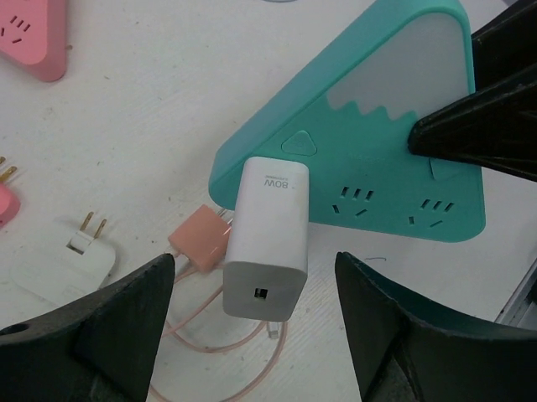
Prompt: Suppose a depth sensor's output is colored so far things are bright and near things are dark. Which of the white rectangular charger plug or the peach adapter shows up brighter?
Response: the peach adapter

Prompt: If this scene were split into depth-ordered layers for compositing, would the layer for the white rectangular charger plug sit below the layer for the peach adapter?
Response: no

